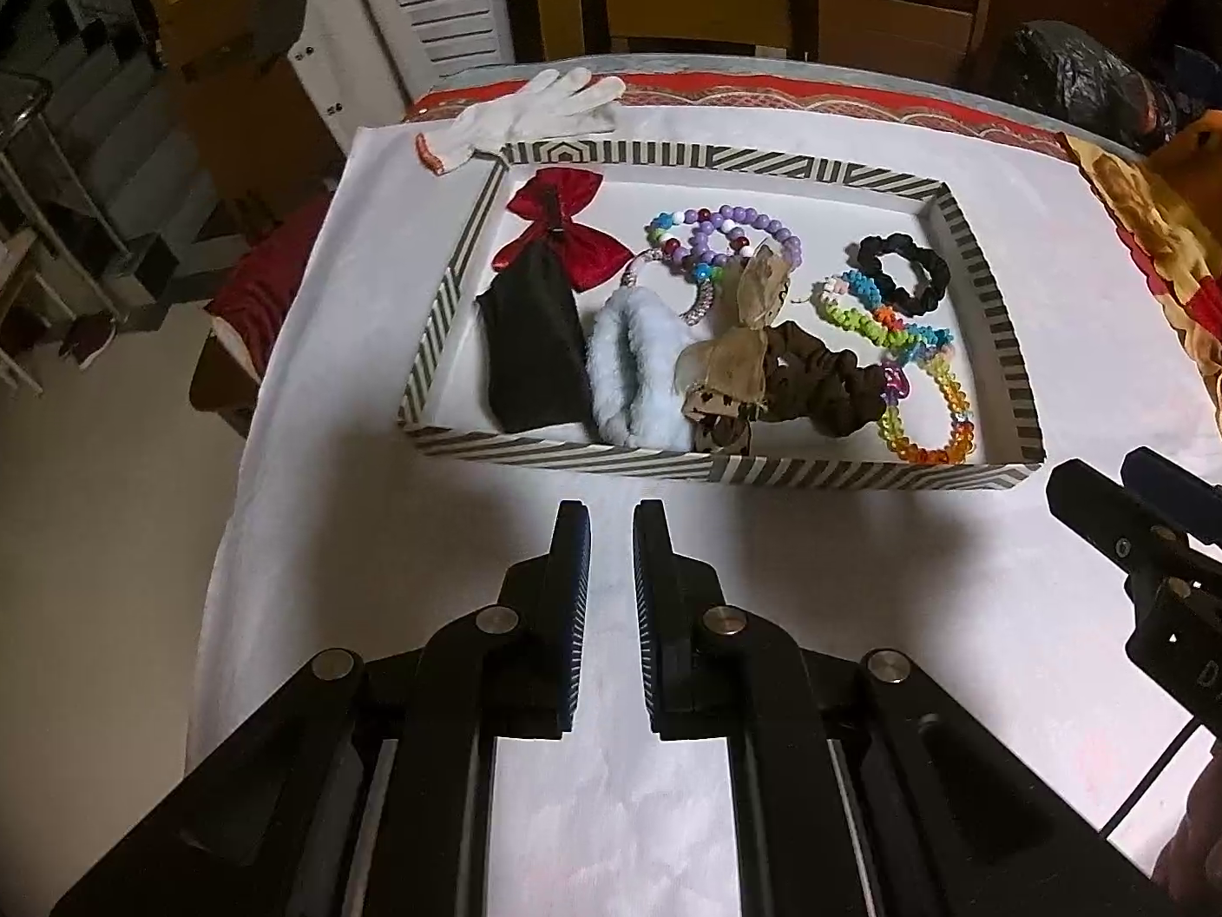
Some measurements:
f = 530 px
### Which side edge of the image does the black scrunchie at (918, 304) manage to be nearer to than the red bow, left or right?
right

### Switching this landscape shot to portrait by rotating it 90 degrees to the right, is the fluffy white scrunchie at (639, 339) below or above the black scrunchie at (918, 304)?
above

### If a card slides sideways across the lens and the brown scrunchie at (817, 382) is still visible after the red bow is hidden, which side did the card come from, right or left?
left

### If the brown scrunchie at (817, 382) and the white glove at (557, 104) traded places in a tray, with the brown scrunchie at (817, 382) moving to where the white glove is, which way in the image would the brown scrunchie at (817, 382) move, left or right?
left

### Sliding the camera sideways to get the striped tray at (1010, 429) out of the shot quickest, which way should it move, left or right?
left

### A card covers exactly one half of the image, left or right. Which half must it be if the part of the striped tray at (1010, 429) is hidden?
right

